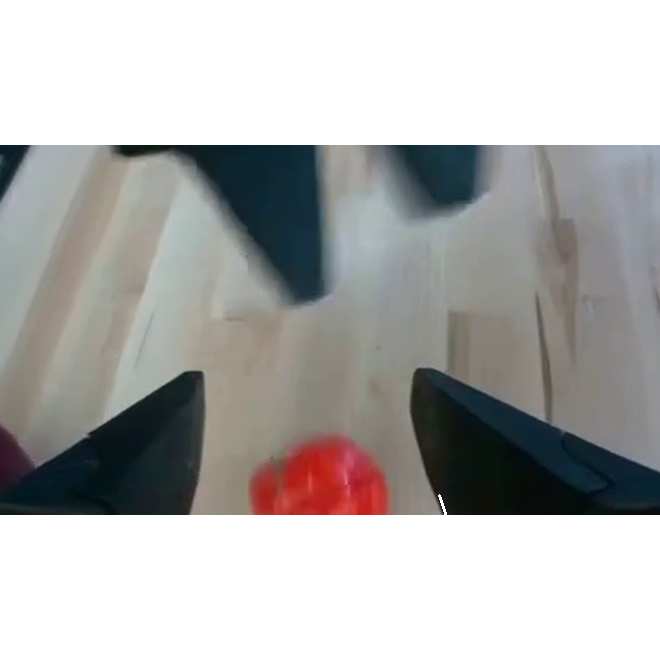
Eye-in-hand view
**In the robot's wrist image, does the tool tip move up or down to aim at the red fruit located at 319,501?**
down

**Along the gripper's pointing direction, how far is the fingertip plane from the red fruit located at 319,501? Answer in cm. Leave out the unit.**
5.7

